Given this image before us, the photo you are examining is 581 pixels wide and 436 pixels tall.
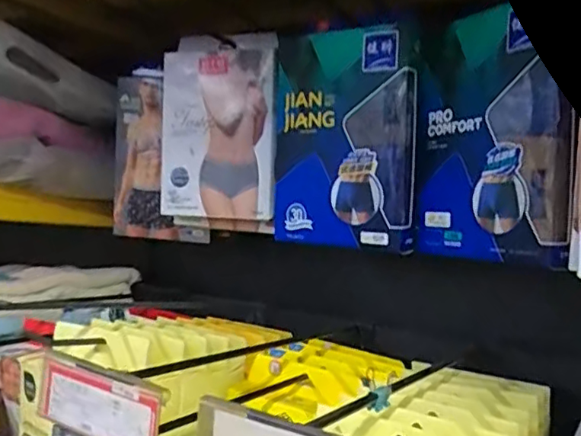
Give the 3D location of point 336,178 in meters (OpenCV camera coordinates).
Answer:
(0.040, -0.034, 0.506)

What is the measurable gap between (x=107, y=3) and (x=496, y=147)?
0.55 m

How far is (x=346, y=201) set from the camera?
505 mm

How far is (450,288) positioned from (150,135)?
379 millimetres

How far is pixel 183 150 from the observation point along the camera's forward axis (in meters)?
0.60

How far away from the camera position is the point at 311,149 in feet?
1.72

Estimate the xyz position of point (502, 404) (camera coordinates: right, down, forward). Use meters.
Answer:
(0.163, 0.143, 0.450)

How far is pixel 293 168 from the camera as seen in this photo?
21.02 inches

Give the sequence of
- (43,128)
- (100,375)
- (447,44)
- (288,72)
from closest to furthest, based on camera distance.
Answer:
1. (100,375)
2. (447,44)
3. (288,72)
4. (43,128)

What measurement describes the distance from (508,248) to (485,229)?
0.86 inches

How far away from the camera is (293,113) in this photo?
1.740 ft

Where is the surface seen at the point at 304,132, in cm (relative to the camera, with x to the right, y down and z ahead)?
(1.3, -7.7, 52.6)

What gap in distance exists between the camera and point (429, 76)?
47.9 centimetres

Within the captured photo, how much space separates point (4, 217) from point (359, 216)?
0.42 m

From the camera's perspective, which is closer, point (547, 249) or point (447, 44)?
point (547, 249)

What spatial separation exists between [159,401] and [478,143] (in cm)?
29.0

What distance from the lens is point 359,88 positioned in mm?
491

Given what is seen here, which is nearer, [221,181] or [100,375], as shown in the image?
[100,375]

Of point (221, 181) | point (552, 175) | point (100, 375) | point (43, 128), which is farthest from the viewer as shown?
point (43, 128)

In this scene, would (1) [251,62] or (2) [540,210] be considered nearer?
(2) [540,210]

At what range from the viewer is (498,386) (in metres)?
0.49

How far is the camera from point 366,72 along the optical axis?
1.595 feet

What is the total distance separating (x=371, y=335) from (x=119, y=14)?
53.8 centimetres
